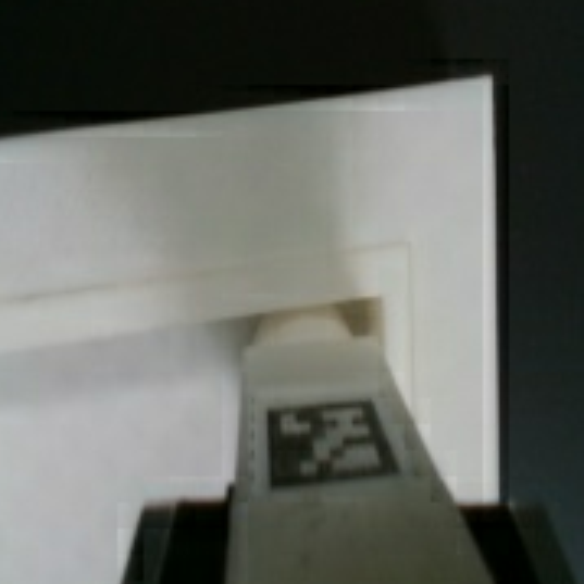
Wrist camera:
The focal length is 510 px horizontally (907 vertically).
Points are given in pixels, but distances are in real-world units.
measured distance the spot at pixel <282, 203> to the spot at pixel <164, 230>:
0.03 m.
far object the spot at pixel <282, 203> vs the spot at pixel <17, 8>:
The spot at pixel <17, 8>.
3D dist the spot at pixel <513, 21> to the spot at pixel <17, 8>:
0.14 m.
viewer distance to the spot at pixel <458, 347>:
0.12 m.
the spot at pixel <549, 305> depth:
0.15 m.
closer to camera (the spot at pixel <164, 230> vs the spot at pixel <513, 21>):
The spot at pixel <164, 230>.
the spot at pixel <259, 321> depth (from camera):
0.15 m.
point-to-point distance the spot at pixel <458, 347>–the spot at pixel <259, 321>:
0.05 m.
